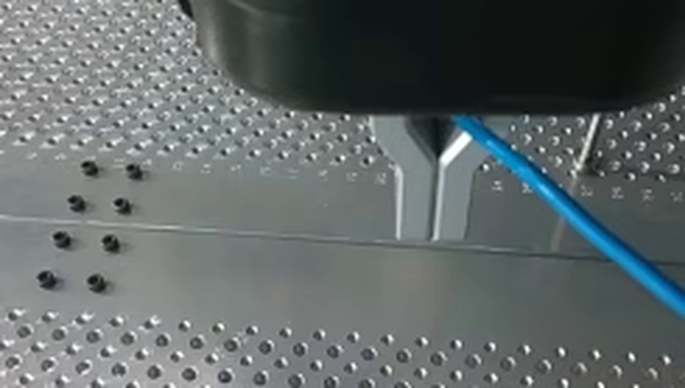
Guess how far the surface at (487, 277) is from the lens.
(1) 0.257 metres
(2) 0.524 metres
2
Estimate depth: the surface at (473, 207).
(1) 2.425 metres
(2) 0.562 metres
(3) 1.167 metres
2
How far off is the surface at (15, 34) from whoever took this picture?
(1) 1.431 metres
(2) 0.672 metres
2
how far away is the surface at (65, 344) from the camera in this shot
(1) 0.051 metres
(2) 0.497 metres
(3) 0.109 metres
(4) 0.233 metres
2
What's the range from the camera to the surface at (300, 188)?
(1) 1.010 metres
(2) 1.788 metres
(3) 0.571 metres
3
